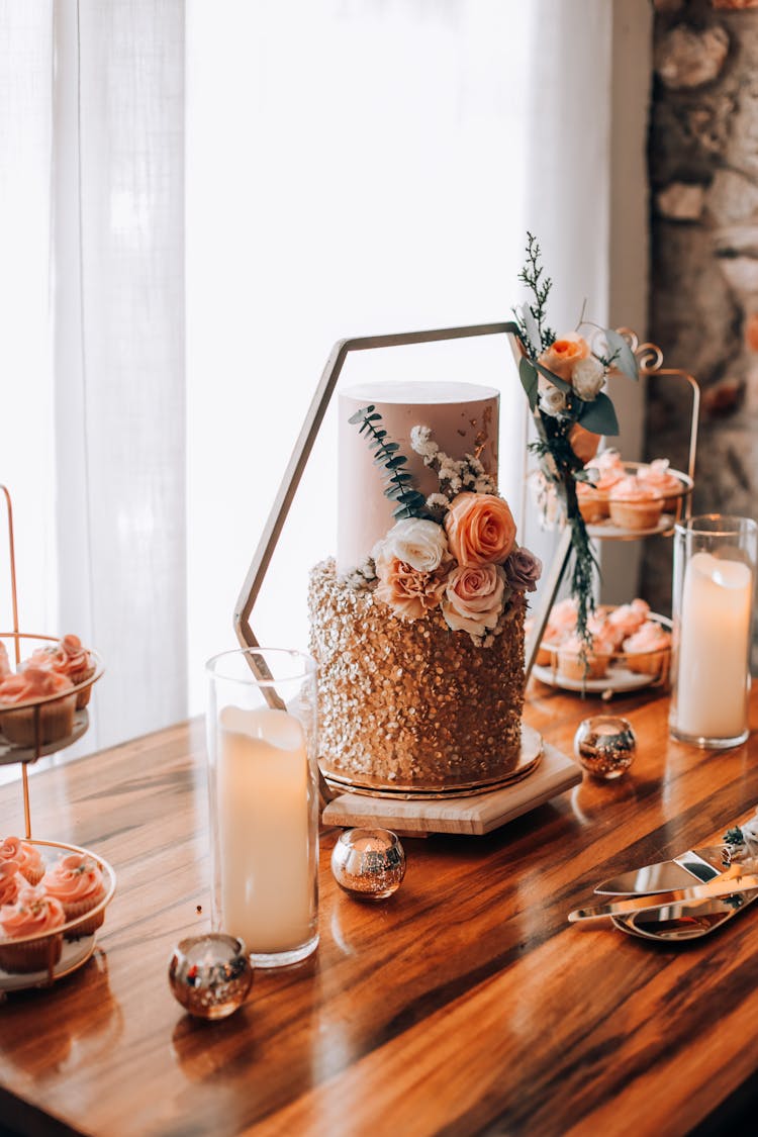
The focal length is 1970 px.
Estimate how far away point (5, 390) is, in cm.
179.5
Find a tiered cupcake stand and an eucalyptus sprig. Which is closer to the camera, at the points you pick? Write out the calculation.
Tiered cupcake stand: pixel (619, 534), depth ≈ 190.3 cm
Eucalyptus sprig: pixel (390, 465), depth ≈ 149.7 cm
Depths: 149.7 < 190.3
Answer: eucalyptus sprig
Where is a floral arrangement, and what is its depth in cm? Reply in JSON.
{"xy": [568, 410], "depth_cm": 164.1}
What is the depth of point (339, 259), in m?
2.171
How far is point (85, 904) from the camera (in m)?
1.342
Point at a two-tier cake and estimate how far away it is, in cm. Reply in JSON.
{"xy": [421, 594], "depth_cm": 148.7}
